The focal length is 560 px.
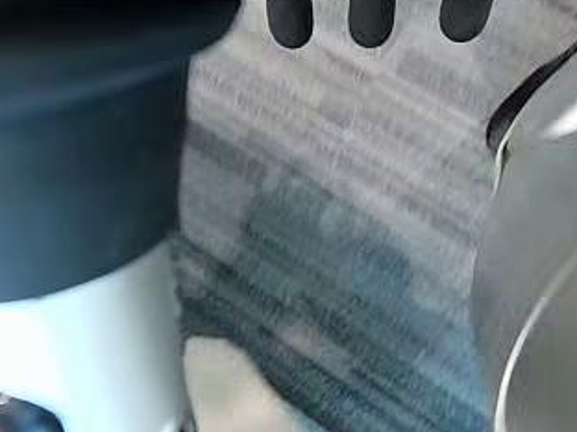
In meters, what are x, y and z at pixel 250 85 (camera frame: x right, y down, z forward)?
(-0.042, -0.149, 0.629)

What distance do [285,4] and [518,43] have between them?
43.3 centimetres

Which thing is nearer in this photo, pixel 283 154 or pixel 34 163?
pixel 34 163

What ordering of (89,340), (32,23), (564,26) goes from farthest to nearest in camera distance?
(564,26)
(89,340)
(32,23)

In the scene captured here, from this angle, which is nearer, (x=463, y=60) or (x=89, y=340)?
(x=89, y=340)

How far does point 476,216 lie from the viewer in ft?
1.869

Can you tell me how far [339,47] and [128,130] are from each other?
55.9cm

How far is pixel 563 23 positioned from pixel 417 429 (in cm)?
45.3

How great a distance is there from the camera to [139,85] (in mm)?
62

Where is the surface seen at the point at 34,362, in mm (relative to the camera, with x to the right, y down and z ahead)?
(-31, 18, 74)

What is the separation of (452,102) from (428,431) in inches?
14.06

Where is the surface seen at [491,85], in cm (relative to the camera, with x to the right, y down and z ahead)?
(20.5, -13.2, 54.2)

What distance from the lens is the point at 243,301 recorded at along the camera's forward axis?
66.6 centimetres

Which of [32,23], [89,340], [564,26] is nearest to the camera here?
[32,23]

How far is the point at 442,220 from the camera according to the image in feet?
1.899

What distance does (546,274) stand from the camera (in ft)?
0.511

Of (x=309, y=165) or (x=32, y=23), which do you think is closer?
(x=32, y=23)

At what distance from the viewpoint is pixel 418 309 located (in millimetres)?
601

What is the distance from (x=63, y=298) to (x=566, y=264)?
125 millimetres

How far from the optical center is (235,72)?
63.3 cm

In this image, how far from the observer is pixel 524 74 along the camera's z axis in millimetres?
532

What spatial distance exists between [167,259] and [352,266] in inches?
21.33

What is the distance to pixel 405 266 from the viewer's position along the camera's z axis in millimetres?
598
